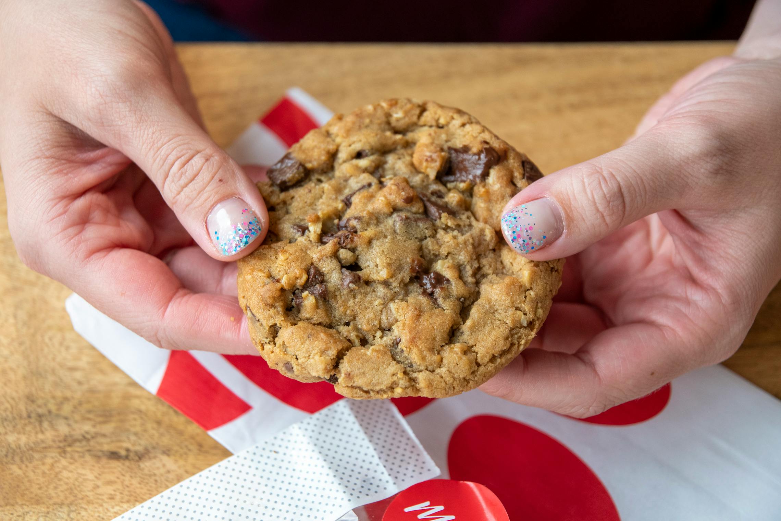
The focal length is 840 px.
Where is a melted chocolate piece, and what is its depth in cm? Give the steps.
Pixel: (469, 165)
Opposite edges: (436, 176), (498, 155)
Size in pixels = sqrt((498 - 436)^2 + (176 - 155)^2) = 65 px
Actual size: about 1.6 cm
Depth = focal length * actual size / size in pixels = 840 * 1.6 / 65 = 20.7 cm
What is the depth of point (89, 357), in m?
0.240
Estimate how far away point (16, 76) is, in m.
0.223
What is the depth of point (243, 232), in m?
0.192
